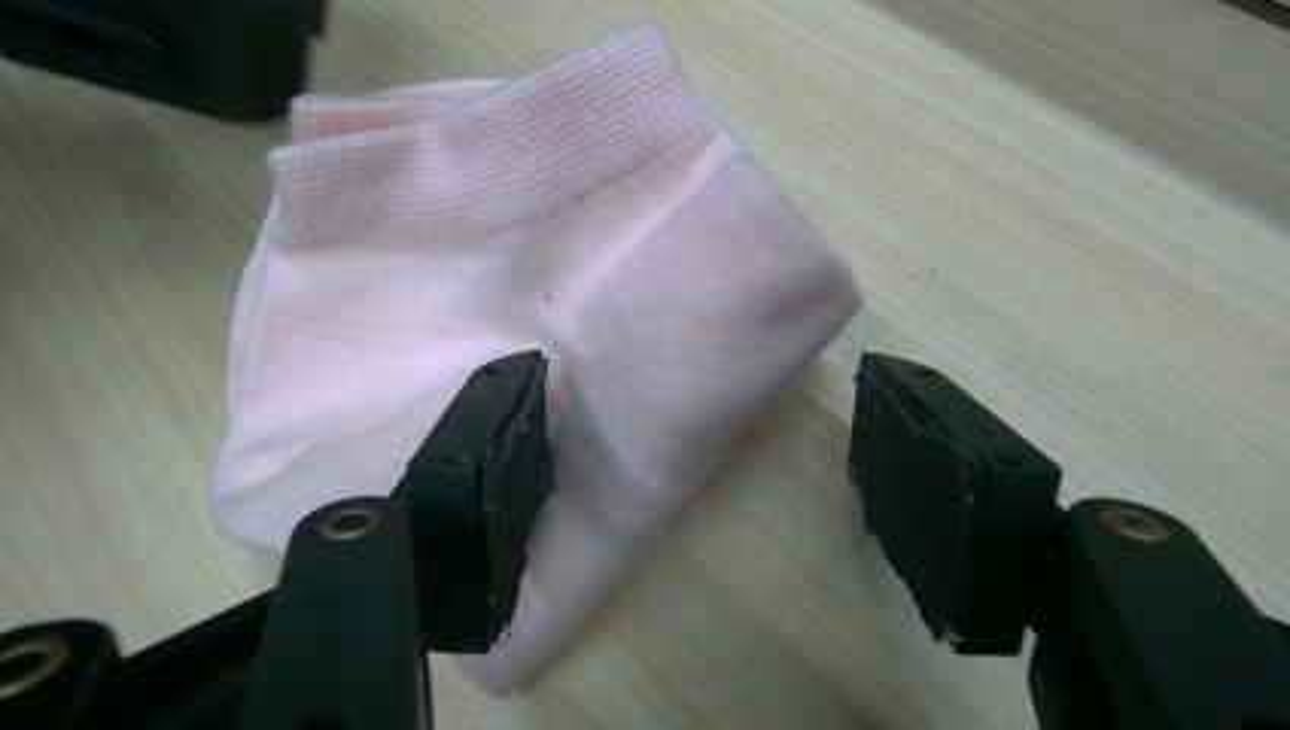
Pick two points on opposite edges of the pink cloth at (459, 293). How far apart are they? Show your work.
Physical size: about 7.8 cm
Edges: (289, 146), (689, 493)
Apparent size = sqrt((689 - 289)^2 + (493 - 146)^2) = 530 px
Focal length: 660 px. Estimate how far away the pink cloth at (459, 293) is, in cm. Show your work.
Depth = focal length * physical size / apparent size = 660 * 7.8 / 530 = 9.7 cm
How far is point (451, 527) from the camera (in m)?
0.064
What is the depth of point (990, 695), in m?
0.096
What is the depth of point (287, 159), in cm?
9.7
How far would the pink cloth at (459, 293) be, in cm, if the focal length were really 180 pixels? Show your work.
Depth = focal length * physical size / apparent size = 180 * 7.8 / 530 = 2.6 cm
